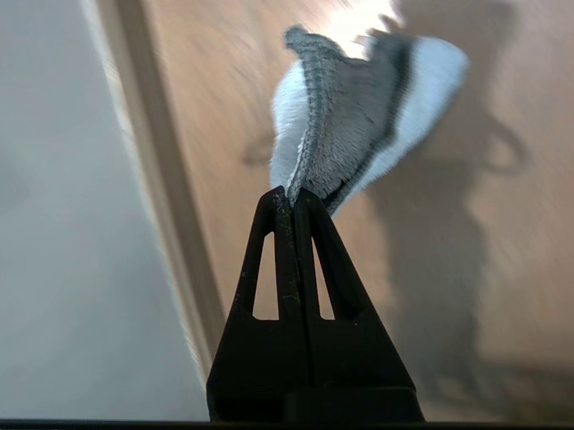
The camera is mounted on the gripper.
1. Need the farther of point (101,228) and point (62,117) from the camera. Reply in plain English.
That would be point (101,228).
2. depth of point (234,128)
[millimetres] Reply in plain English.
Roughly 436mm.
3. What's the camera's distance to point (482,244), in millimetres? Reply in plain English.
425mm.
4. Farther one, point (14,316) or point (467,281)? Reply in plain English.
Point (467,281), I'd say.
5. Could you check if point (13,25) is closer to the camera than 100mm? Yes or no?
No
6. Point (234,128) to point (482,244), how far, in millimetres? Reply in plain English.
Just about 292mm.
